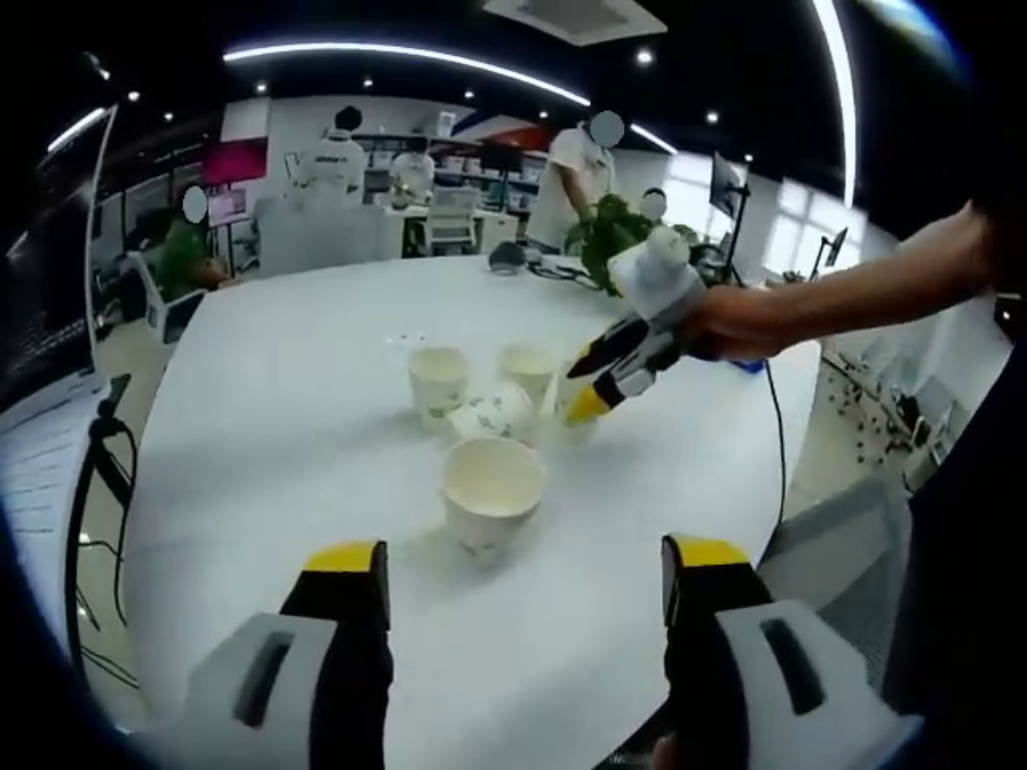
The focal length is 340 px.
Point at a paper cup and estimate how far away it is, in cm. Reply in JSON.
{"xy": [440, 372], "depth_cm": 37.3}
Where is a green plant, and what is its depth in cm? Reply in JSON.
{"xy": [612, 228], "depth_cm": 73.8}
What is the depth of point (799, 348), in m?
1.09
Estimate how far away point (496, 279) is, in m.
0.98
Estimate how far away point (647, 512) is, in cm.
33.9
